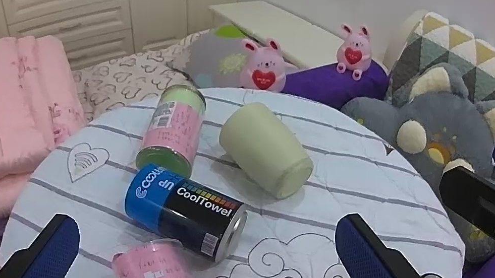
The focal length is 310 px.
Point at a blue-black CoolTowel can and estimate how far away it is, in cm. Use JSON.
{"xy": [165, 201], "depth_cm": 28.2}
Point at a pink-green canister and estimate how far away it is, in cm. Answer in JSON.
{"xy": [174, 131], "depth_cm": 35.3}
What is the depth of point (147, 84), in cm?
134.5
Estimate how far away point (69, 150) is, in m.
0.409
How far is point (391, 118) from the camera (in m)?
0.776
